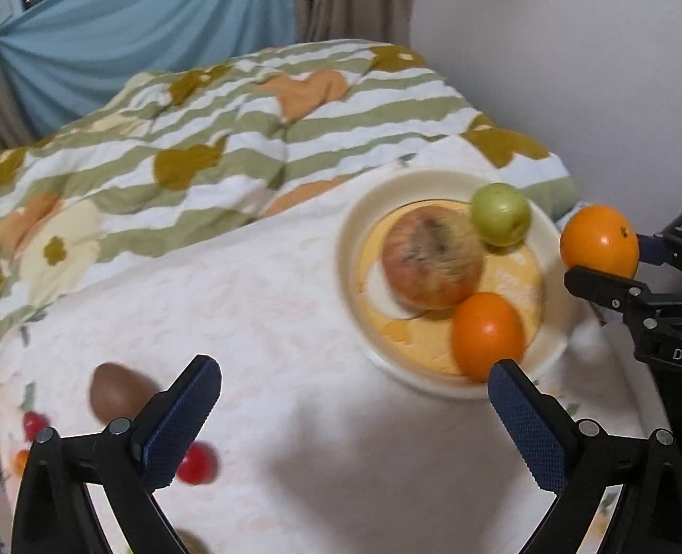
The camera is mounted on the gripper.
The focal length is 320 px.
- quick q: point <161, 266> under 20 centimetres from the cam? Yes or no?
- No
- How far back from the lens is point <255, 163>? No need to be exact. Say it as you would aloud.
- Fifty-three centimetres
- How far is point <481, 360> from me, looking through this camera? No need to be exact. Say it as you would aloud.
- Seventeen centimetres
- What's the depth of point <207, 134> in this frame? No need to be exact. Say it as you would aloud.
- Sixty-six centimetres
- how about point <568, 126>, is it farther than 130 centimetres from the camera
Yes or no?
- No
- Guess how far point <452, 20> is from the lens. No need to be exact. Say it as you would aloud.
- Seventy-four centimetres
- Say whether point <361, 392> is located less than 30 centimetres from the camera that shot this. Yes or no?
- Yes
